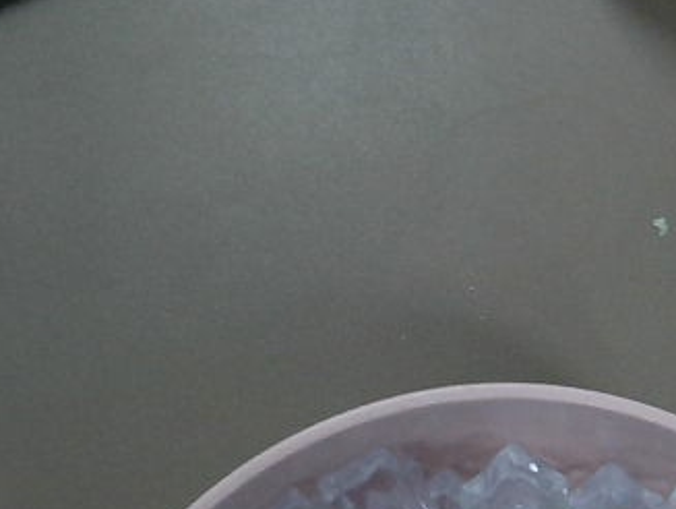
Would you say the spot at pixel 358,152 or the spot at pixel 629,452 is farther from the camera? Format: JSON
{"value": "spot at pixel 358,152"}
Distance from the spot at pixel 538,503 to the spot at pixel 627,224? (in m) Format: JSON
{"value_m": 0.120}
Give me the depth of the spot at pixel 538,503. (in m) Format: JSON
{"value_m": 0.229}
